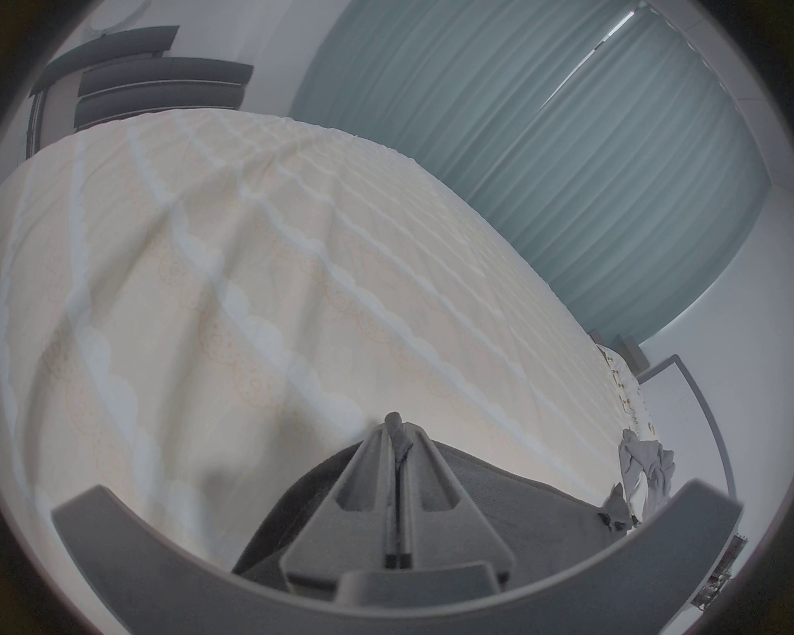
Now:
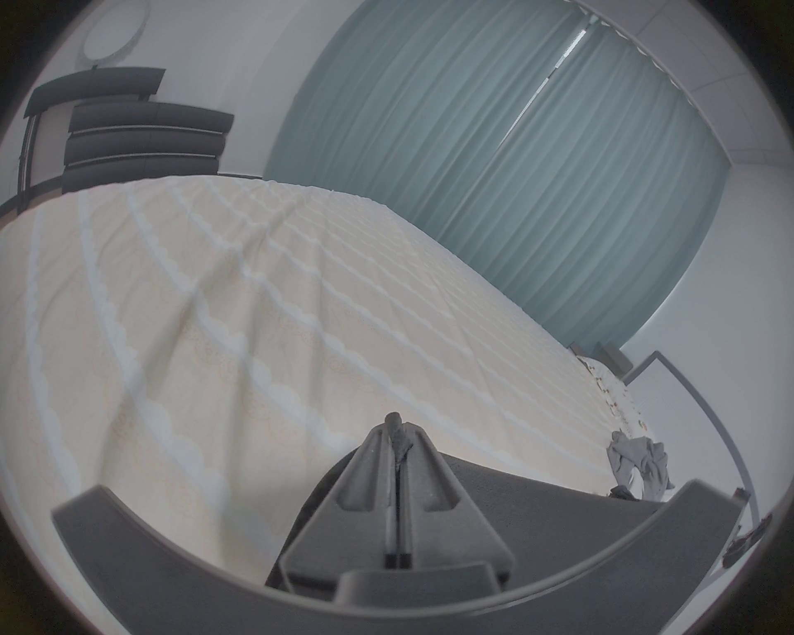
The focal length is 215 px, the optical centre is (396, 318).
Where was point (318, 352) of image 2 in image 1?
[319, 285]
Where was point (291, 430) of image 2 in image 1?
[265, 382]
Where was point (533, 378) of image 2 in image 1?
[560, 357]
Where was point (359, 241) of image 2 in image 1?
[383, 183]
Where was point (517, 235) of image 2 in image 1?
[551, 206]
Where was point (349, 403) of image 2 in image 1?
[353, 353]
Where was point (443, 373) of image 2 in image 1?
[473, 333]
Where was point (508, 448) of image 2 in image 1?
[536, 432]
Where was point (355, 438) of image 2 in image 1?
[355, 404]
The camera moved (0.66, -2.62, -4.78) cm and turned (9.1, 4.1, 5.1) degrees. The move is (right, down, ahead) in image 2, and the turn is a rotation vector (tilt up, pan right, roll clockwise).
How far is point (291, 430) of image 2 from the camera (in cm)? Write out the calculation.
In image 1: (265, 382)
Lens distortion: too large to triangulate
Estimated depth ≈ 12.5 cm
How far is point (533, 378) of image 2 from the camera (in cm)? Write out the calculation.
In image 1: (560, 357)
Lens distortion: too large to triangulate
Estimated depth ≈ 42.4 cm
